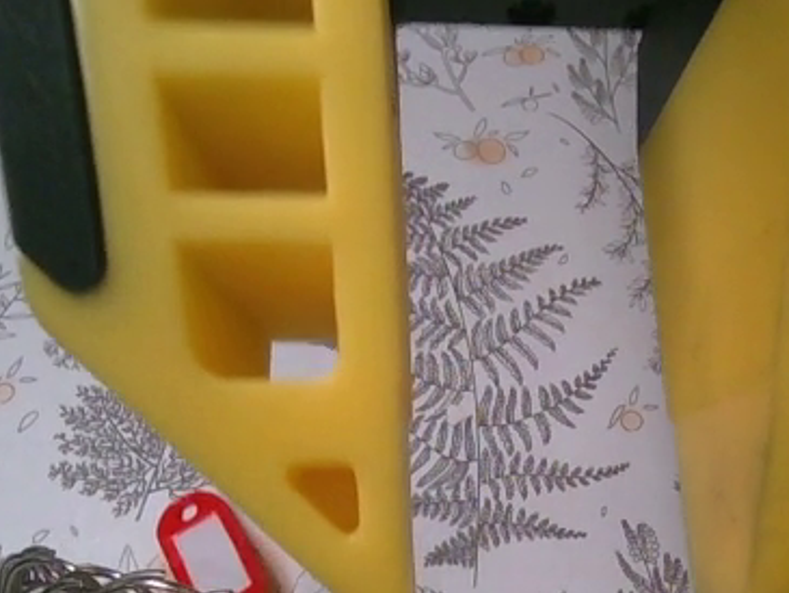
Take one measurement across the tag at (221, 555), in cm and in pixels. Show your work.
Actual span ≈ 2.2 cm
Opposite edges: (182, 582), (249, 538)
Span in pixels = √((249 − 182)² + (582 − 538)²) = 80 px
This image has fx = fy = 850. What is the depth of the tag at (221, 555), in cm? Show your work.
Distance from the camera = focal length × actual span ÷ span in pixels = 850 × 2.2 ÷ 80 = 23.4 cm
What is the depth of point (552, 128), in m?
0.34
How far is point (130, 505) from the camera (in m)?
0.26
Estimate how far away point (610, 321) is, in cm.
29.7
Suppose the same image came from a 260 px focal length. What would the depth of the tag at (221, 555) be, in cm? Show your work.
Distance from the camera = focal length × actual span ÷ span in pixels = 260 × 2.2 ÷ 80 = 7.2 cm
